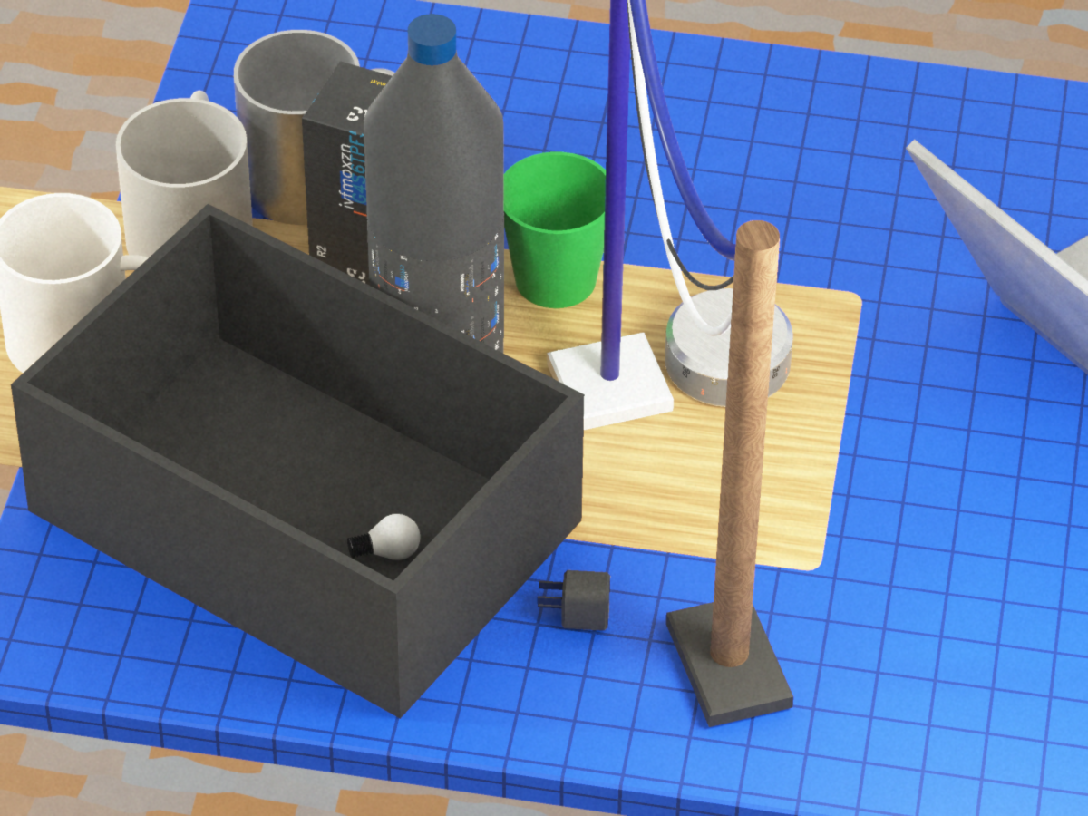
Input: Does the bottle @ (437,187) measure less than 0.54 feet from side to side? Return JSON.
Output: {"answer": true}
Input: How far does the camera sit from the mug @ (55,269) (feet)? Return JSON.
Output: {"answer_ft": 8.4}
